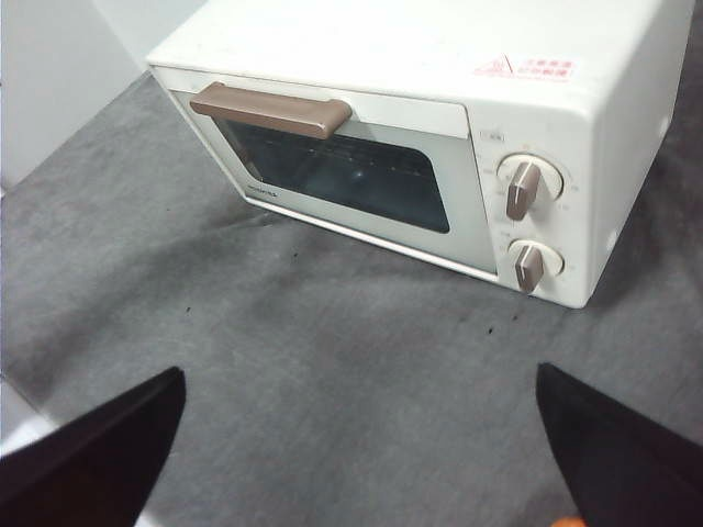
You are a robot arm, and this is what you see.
which farther the surface at (x=136, y=346) vs the surface at (x=29, y=287) - The surface at (x=29, y=287)
foreground pick, the surface at (x=210, y=472) vs the surface at (x=448, y=42) - The surface at (x=448, y=42)
the surface at (x=466, y=422) or the surface at (x=588, y=443) farther away - The surface at (x=466, y=422)
the surface at (x=136, y=346) distance from the surface at (x=466, y=422) - 0.334 m
